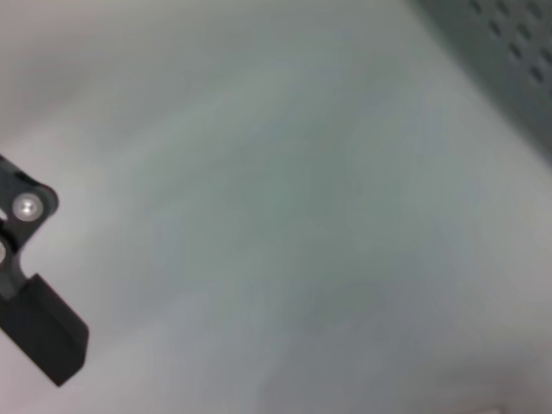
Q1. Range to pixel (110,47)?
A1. Around 25.3cm.

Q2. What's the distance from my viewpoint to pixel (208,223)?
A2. Around 22.5cm.

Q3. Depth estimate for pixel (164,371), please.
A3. Around 20.9cm.

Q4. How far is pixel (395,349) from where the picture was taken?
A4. Around 20.4cm.

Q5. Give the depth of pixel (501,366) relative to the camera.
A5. Around 19.9cm.

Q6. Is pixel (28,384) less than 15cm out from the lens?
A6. Nope.

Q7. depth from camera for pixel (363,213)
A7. Around 22.0cm.

